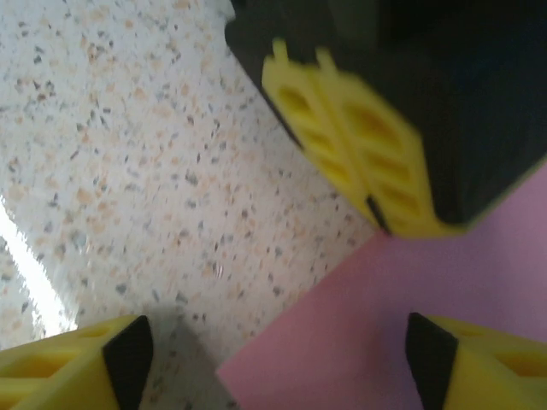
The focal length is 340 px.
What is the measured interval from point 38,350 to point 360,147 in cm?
8.0

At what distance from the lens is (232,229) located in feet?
0.36

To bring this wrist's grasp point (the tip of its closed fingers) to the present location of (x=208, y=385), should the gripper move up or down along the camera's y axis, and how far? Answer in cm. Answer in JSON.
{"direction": "down", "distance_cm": 1.9}

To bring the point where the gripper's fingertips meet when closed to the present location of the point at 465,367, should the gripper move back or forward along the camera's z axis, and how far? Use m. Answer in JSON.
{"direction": "back", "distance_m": 0.025}

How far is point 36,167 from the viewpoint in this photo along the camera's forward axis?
101mm

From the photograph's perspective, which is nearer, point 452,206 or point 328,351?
point 452,206

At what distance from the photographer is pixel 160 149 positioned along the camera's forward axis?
0.11 metres

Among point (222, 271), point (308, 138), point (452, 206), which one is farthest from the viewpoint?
point (222, 271)

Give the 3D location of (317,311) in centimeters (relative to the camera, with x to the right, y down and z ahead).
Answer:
(1.4, 3.3, 10.8)

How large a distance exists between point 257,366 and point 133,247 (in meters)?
0.05

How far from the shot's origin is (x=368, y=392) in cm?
10.7

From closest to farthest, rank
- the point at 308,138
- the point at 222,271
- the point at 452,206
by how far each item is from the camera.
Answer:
the point at 452,206, the point at 308,138, the point at 222,271

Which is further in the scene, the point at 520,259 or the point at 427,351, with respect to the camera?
the point at 520,259

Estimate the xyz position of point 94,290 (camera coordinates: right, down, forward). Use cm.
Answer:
(-5.3, 2.4, 9.8)

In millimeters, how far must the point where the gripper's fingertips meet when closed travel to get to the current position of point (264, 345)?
15

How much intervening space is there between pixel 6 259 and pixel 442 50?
11.7 centimetres

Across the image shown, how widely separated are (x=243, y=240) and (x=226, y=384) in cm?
4.4

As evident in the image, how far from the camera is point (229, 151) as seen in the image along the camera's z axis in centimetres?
11.3

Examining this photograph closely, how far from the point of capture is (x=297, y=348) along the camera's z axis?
10.5cm

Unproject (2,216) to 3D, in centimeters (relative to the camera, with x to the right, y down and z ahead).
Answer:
(-8.0, 0.2, 9.7)

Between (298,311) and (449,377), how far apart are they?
0.05m

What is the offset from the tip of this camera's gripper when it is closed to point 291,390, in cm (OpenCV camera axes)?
(0.4, 2.2, 1.0)

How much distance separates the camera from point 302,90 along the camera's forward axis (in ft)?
0.21

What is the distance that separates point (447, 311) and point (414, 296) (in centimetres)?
1.4

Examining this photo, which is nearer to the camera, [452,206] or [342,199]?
[452,206]

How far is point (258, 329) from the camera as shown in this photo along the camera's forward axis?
0.10 m

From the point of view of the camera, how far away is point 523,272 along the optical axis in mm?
125
